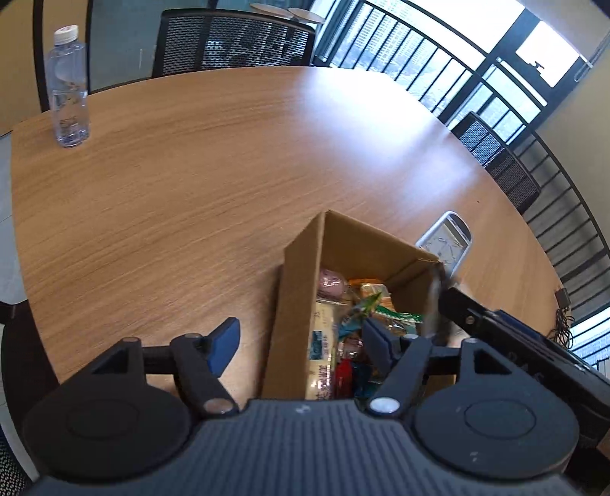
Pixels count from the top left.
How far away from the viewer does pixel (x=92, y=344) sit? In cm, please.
20.7 cm
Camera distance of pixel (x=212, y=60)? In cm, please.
59.8 cm
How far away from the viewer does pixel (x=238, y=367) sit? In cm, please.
25.6 cm
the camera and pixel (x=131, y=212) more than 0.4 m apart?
no
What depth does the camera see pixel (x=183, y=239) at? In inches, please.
11.8 in
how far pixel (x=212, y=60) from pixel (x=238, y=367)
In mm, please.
735 mm
